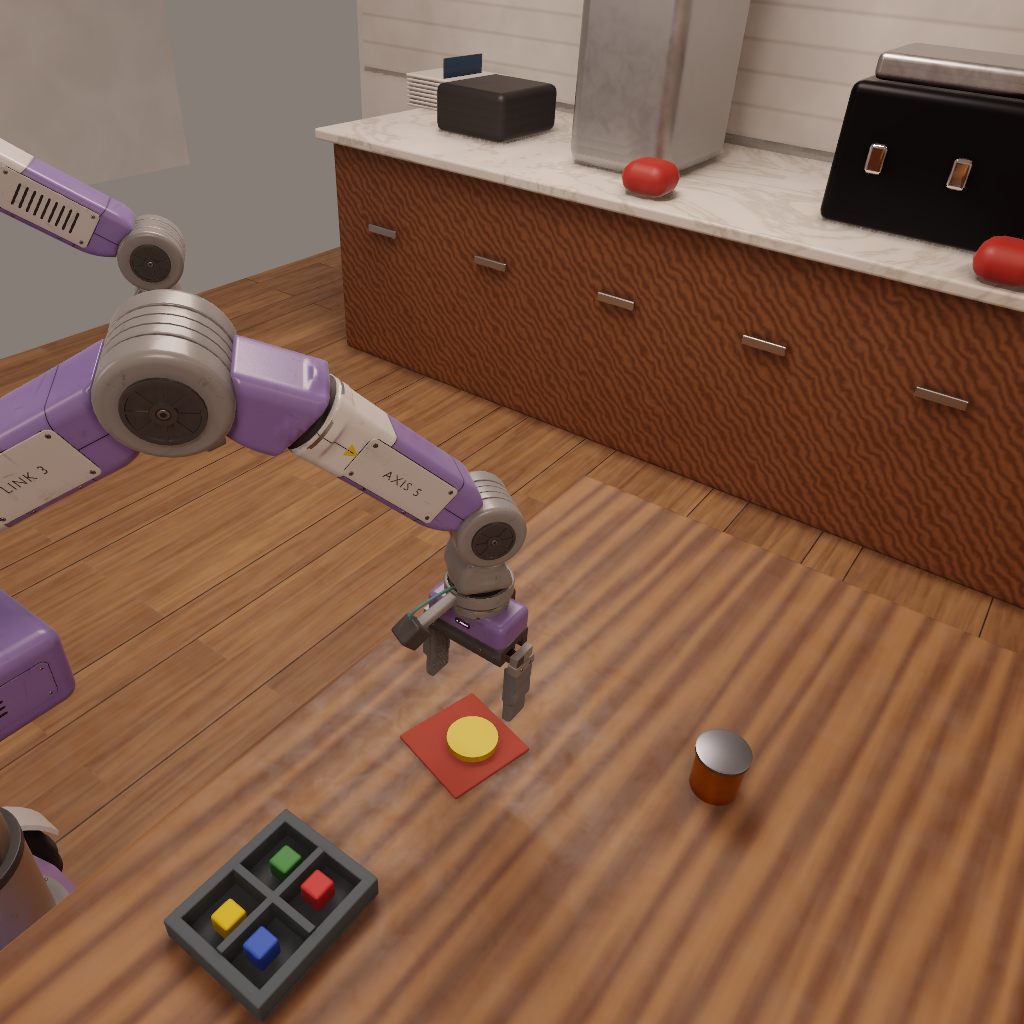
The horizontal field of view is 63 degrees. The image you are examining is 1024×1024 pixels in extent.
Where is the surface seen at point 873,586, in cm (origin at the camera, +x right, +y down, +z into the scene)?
(109.0, 22.5, 252.6)

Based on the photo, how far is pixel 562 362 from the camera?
303.4 centimetres

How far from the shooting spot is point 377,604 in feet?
7.702

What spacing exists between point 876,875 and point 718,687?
28.0 centimetres

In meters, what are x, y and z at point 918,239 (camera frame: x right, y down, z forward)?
(1.161, -0.778, 2.392)

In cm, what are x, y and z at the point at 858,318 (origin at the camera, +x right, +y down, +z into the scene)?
(97.6, -54.5, 235.9)

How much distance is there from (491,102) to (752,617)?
2.486m

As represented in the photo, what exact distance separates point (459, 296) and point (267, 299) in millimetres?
1347

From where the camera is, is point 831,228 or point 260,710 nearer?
point 260,710

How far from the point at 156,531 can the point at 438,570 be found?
88.0cm

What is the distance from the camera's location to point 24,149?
198.88 inches

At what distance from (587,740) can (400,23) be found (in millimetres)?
3921

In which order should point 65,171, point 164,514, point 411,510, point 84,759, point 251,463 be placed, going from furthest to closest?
point 65,171 → point 251,463 → point 164,514 → point 84,759 → point 411,510

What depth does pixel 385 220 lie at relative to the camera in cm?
321.5

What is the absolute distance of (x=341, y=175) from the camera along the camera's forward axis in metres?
3.241

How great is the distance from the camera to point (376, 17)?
13.032 ft

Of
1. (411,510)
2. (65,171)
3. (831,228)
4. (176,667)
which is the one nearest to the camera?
(411,510)

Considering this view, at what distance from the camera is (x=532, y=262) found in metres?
2.911

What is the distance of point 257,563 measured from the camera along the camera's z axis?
2464 millimetres

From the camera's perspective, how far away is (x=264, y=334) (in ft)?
12.275

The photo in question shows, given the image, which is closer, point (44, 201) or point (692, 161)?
point (44, 201)

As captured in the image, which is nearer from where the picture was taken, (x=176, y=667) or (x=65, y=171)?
(x=176, y=667)

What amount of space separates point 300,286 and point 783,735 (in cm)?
376.5
